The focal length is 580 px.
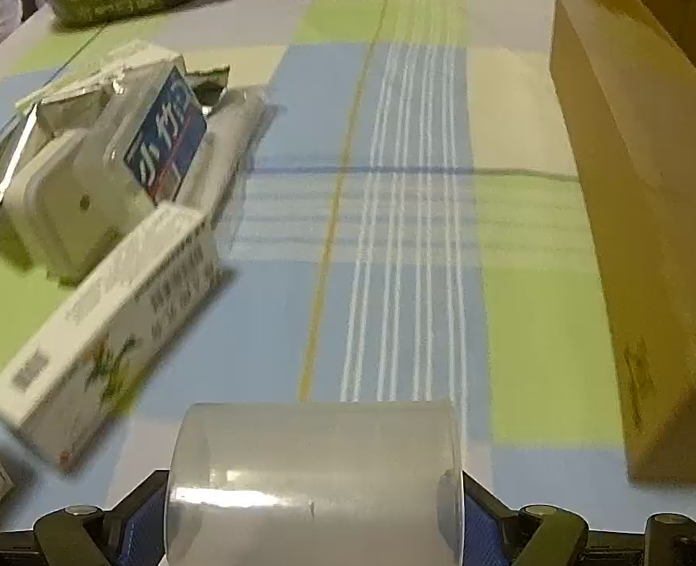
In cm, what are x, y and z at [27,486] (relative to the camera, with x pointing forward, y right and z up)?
(21.1, -13.4, -8.3)

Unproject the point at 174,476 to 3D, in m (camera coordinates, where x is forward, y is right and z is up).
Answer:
(0.123, -0.039, -0.043)

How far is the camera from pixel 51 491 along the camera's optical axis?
209mm

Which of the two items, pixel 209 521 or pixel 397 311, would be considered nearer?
pixel 209 521

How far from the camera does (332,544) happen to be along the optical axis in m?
0.12

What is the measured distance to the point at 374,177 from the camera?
1.107 feet

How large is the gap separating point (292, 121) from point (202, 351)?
0.19 metres

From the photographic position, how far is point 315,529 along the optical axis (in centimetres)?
11.6

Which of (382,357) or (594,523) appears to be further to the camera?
(382,357)

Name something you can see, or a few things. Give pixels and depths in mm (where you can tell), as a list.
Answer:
- clear plastic cup [316, 494]
- tablecloth [391, 236]: 303 mm

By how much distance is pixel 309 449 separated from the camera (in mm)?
126

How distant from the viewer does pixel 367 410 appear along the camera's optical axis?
13.5 cm

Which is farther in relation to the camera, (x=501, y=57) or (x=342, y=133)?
(x=501, y=57)

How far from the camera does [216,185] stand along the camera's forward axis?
0.33m

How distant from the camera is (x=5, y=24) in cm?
129.6

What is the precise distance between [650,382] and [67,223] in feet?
0.89

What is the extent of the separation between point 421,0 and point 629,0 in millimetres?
361

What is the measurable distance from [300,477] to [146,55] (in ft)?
1.33
